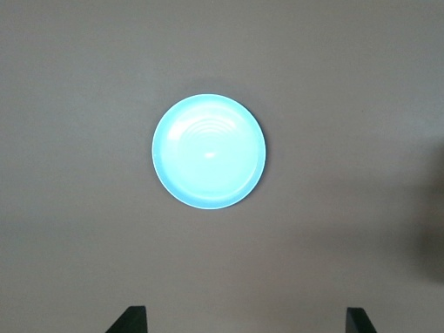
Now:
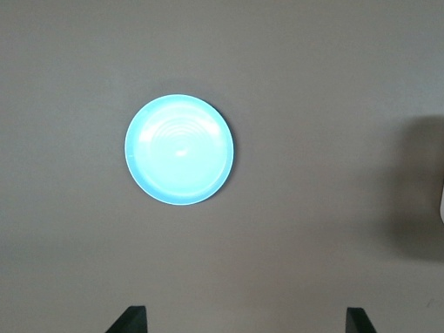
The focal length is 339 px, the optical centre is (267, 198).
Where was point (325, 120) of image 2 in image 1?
[361, 133]
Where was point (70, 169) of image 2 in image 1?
[92, 162]
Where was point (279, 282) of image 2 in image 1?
[299, 296]
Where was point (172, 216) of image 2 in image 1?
[194, 219]
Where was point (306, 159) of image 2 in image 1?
[338, 172]
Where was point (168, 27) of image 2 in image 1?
[208, 23]
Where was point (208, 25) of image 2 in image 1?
[250, 25]
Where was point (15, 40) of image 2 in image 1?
[48, 24]
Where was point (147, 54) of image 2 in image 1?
[183, 50]
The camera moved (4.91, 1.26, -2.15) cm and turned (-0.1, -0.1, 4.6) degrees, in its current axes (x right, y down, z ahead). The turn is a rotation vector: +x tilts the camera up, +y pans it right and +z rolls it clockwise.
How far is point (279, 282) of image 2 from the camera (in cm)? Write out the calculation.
Same point in image 1: (299, 296)
Lens distortion: small
With the camera's turn undone = (299, 296) rotated by (0.1, 0.1, -4.6) degrees = (307, 292)
Shift in x = 307 − 279 = 28 px
Pixels from centre = 307 − 267 = 40 px
Depth = (focal length × move right − pixels from centre × move ahead) / shift = (339 × 4.91 − 40 × (-2.15)) / 28 = (1664.49 − (-86)) / 28 = 1750.49 / 28 = 62.5 cm
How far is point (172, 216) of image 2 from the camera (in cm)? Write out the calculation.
Same point in image 1: (194, 219)
Lens distortion: small
With the camera's turn undone = (194, 219) rotated by (0.1, 0.1, -4.6) degrees = (197, 224)
Shift in x = 197 − 172 = 25 px
Pixels from centre = 197 − 267 = -70 px
Depth = (focal length × move right − pixels from centre × move ahead) / shift = (339 × 4.91 − (-70) × (-2.15)) / 25 = (1664.49 − 150.5) / 25 = 1513.99 / 25 = 60.6 cm
